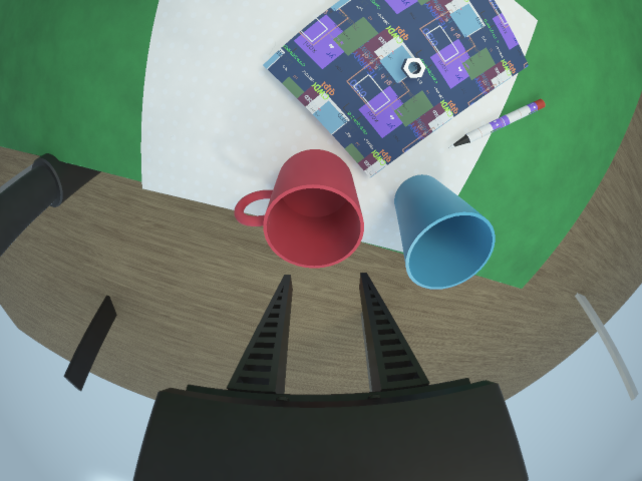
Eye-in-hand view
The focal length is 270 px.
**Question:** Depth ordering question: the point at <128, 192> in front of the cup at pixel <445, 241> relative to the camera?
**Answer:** no

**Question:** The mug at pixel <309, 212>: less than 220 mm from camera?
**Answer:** no

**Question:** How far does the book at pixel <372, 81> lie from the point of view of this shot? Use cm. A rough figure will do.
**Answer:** 22 cm

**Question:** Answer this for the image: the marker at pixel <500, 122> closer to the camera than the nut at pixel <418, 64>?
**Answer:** no

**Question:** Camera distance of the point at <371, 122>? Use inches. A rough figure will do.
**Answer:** 10 in

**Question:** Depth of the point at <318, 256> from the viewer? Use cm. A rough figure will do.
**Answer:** 26 cm

